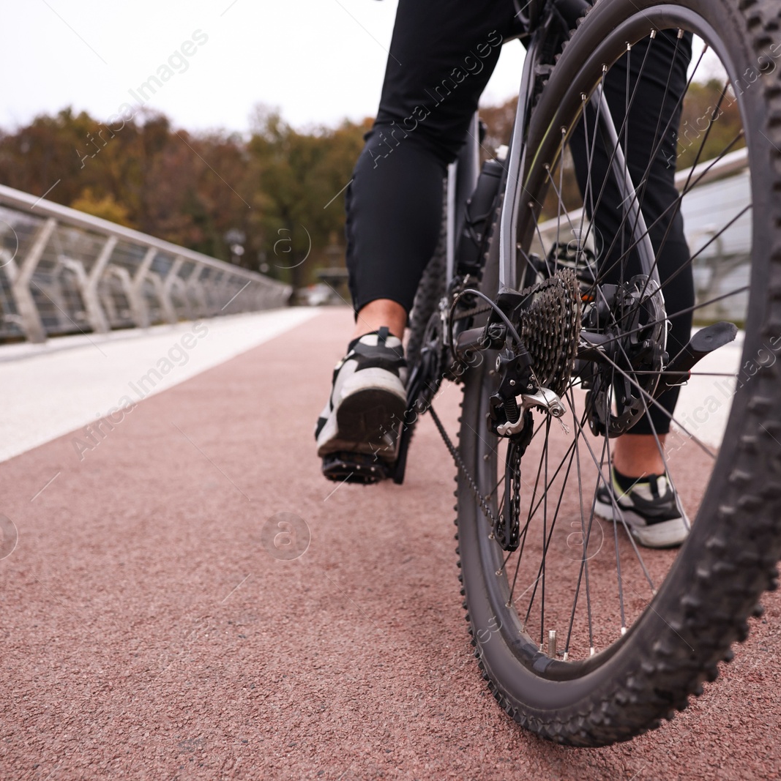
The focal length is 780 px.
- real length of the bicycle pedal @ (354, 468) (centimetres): 10
